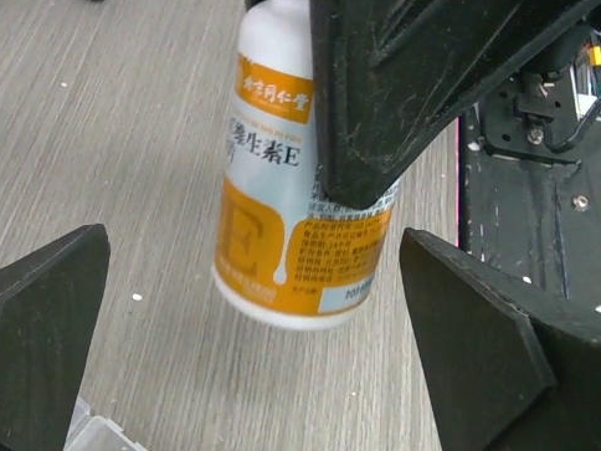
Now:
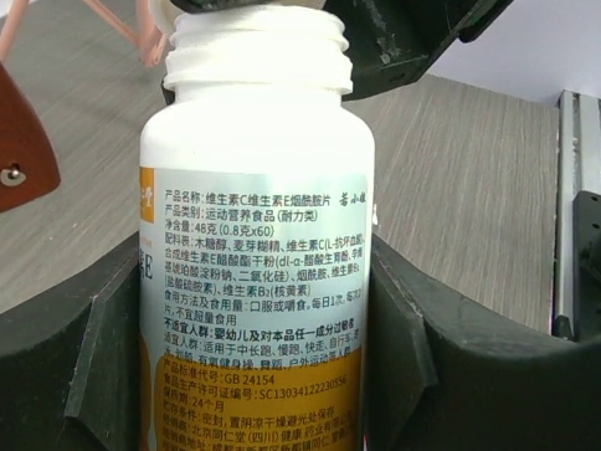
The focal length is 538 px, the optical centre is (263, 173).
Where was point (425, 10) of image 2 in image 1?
moved
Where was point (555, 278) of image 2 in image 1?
hidden
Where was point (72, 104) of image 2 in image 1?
out of view
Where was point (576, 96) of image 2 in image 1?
out of view
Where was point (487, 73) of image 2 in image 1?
out of view
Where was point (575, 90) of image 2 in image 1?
out of view
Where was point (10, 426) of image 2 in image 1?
on the gripper
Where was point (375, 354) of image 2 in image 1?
on the gripper
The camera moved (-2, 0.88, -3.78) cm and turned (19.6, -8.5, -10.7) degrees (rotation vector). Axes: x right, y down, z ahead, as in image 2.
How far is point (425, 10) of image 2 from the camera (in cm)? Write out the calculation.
Match in image 1: it moved, so can't triangulate
Depth by eye ≈ 15.3 cm
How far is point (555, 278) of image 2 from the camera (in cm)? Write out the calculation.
Match in image 1: hidden, so can't triangulate
Depth by eye ≈ 43.5 cm
